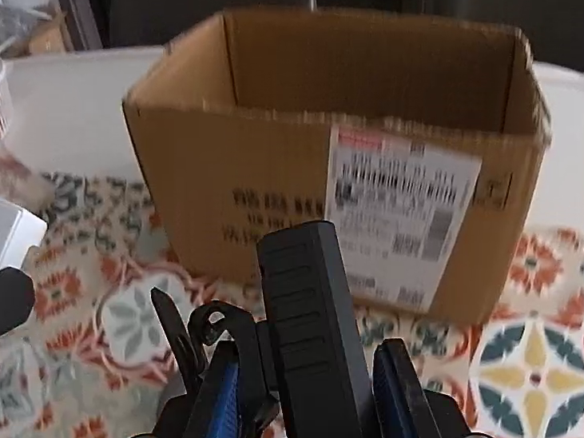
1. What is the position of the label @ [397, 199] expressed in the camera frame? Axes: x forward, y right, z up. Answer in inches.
(10.1, 1.8, 0.6)
